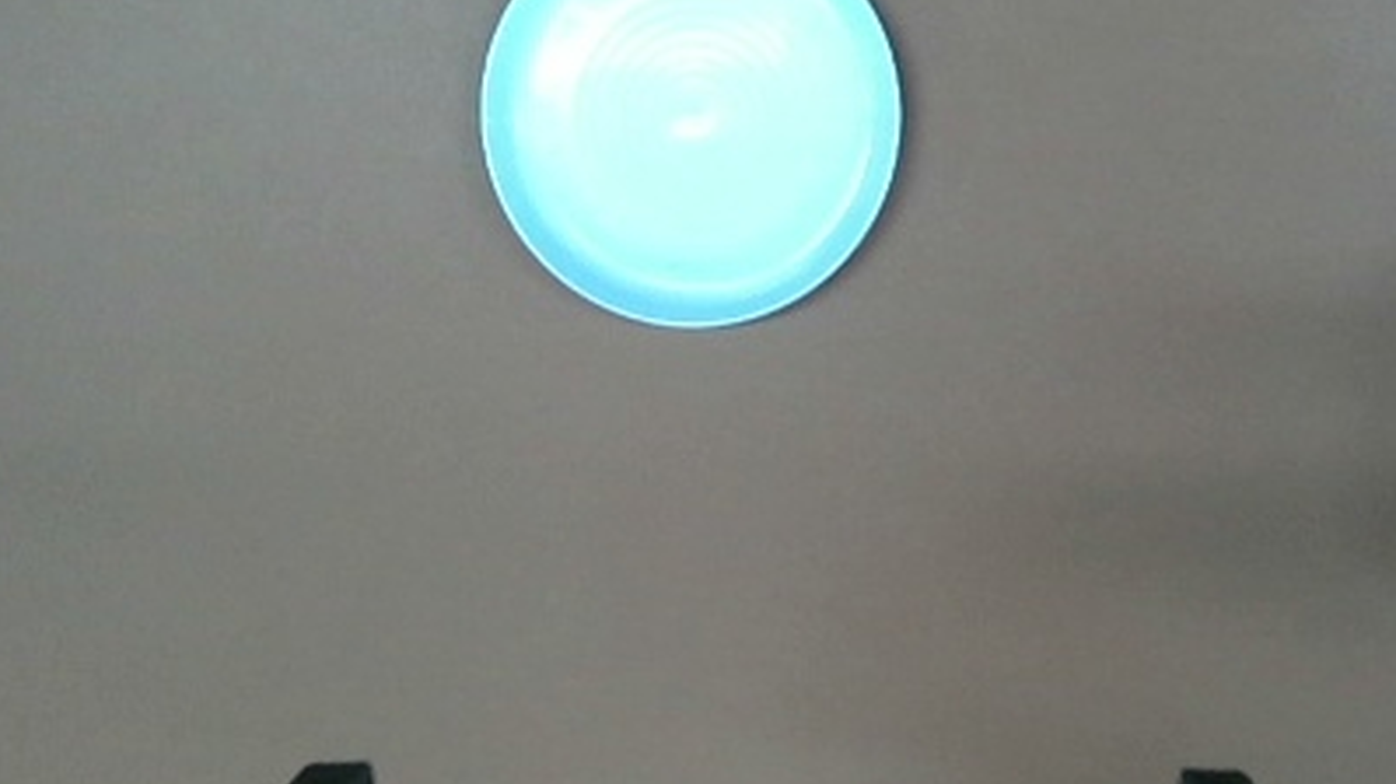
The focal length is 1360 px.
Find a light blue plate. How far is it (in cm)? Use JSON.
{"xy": [691, 106], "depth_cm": 60.0}
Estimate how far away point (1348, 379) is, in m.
0.613
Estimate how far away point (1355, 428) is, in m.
0.616
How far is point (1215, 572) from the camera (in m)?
0.629
